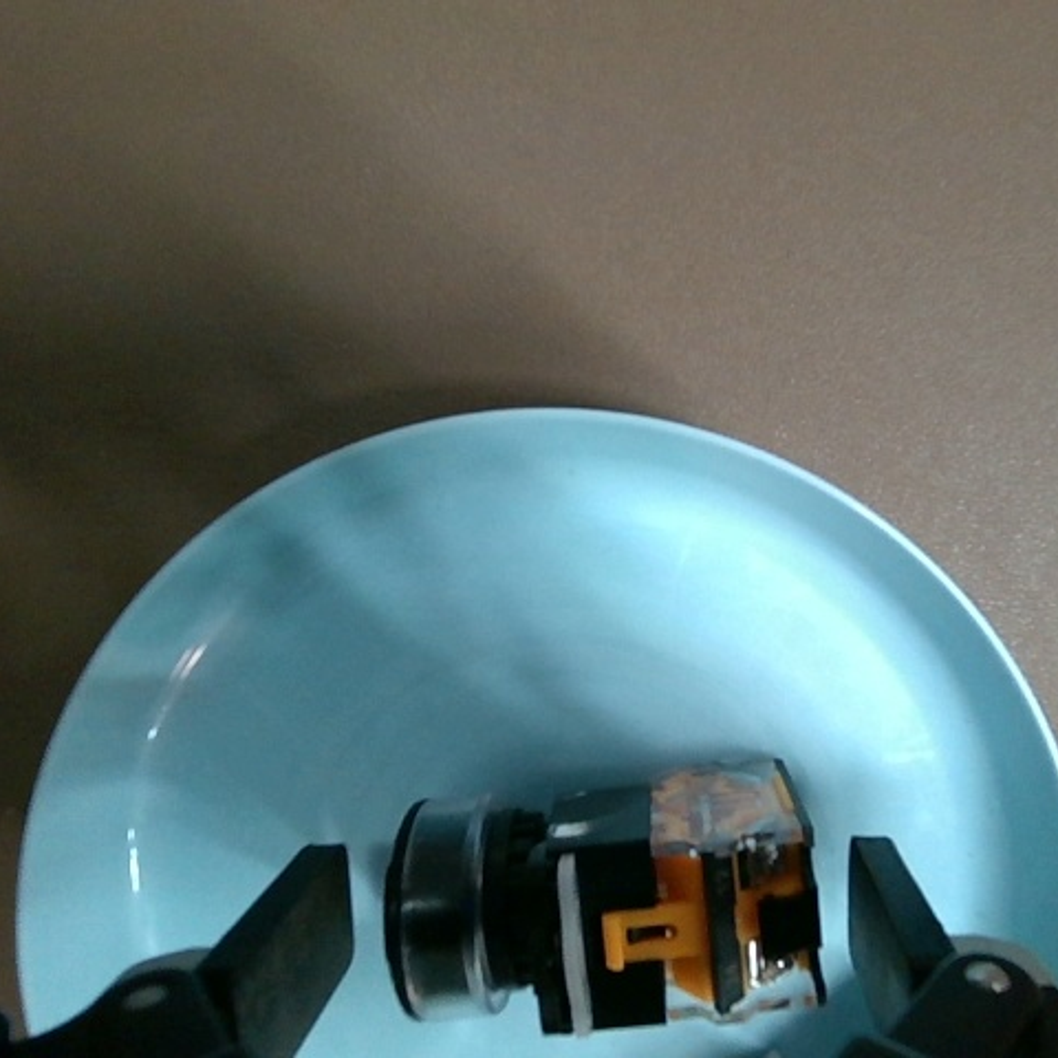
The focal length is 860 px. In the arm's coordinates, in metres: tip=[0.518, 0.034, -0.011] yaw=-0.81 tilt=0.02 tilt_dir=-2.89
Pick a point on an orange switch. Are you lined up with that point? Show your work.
Orange switch: pixel (651, 904)
Where the gripper would land: (603, 861)
Gap right in the image ≈ 0.010 m
Gap up in the image ≈ 0.011 m (as if seen from straight overhead; perspective puts the point's pixel below the landing spot)
Image right, in the arm's axes = (cos(yaw), sin(yaw)) = (cos(-0.81), sin(-0.81)) = (0.689, -0.724)
Image up, in the arm's axes = (-sin(yaw), cos(yaw)) = (0.724, 0.689)
Move = gap right · image right + gap up · image up = 0.010 · (0.689, -0.724) + 0.011 · (0.724, 0.689) = (0.015, 0.000) m
New position = tip + move = (0.518, 0.034) + (0.015, 0.000) = (0.533, 0.034) m
Distance to move = √(0.015² + 0.000²) = 0.015 m
Lined up (within 0.02 m)? 0.015 < 0.02, so yes
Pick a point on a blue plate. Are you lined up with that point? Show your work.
Blue plate: pixel (565, 596)
Where the gripper would land: (603, 861)
Gap right in the image ≈ -0.005 m
Gap up in the image ≈ 0.053 m
Image right, in the arm's axes = (cos(yaw), sin(yaw)) = (cos(-0.81), sin(-0.81)) = (0.689, -0.724)
Image up, in the arm's axes = (-sin(yaw), cos(yaw)) = (0.724, 0.689)
Move = gap right · image right + gap up · image up = -0.005 · (0.689, -0.724) + 0.053 · (0.724, 0.689) = (0.035, 0.040) m
New position = tip + move = (0.518, 0.034) + (0.035, 0.040) = (0.553, 0.074) m
Distance to move = √(0.035² + 0.040²) = 0.053 m
Lined up (within 0.02 m)? 0.053 ≥ 0.02, so no
